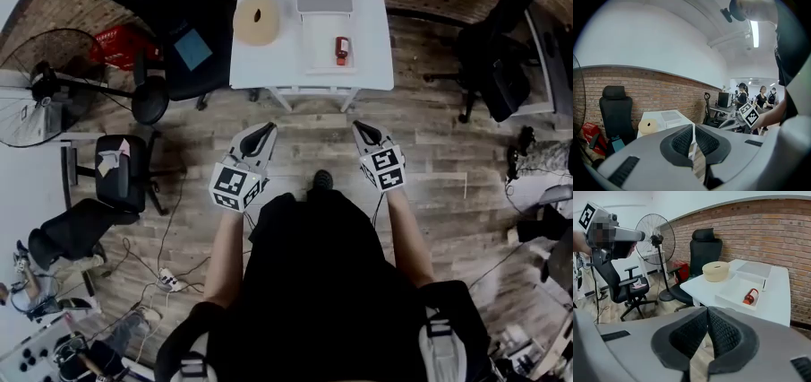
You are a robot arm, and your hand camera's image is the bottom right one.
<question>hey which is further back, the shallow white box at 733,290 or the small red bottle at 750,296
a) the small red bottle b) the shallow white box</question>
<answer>b</answer>
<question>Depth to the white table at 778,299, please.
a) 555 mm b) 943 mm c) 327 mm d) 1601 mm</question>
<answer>c</answer>
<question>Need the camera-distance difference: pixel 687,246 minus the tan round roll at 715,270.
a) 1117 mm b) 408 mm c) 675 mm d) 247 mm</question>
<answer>a</answer>
